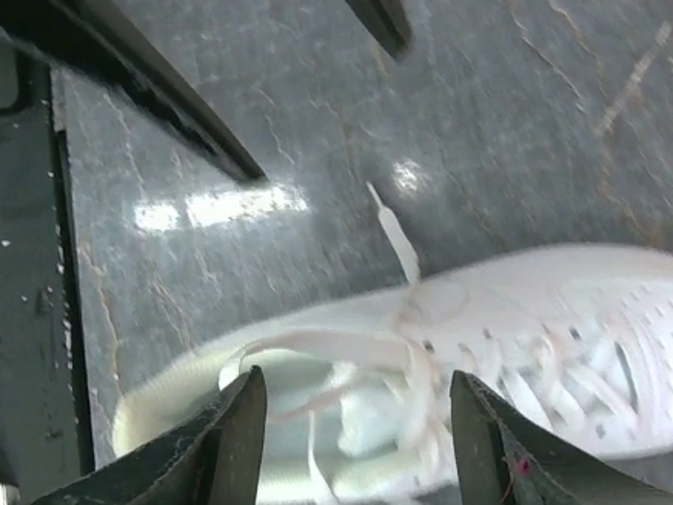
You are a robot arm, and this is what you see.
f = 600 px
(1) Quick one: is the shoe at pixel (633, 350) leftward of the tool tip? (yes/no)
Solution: no
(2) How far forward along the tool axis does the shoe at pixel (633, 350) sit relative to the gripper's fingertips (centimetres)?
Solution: about 6 cm
